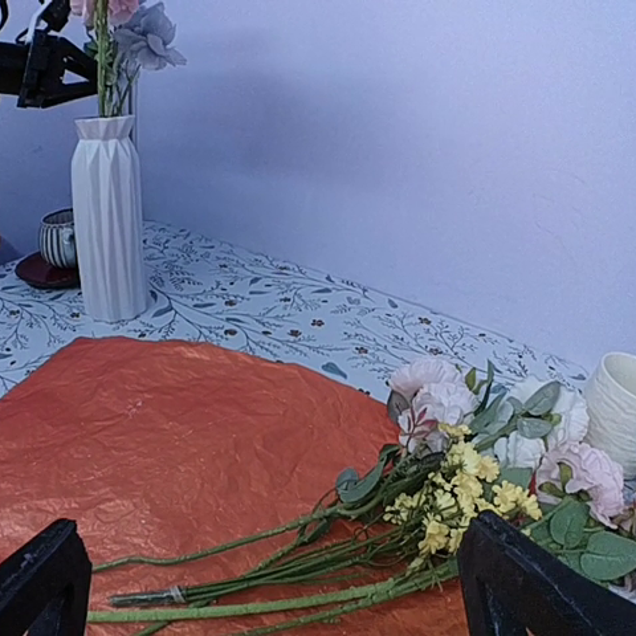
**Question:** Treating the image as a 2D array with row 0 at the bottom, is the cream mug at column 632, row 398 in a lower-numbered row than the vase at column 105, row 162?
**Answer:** yes

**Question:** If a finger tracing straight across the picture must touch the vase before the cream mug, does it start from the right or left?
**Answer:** left

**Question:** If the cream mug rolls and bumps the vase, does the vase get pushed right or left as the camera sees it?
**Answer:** left

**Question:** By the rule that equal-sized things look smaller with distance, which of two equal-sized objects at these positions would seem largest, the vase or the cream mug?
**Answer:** the cream mug

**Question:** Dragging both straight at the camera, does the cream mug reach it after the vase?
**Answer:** no

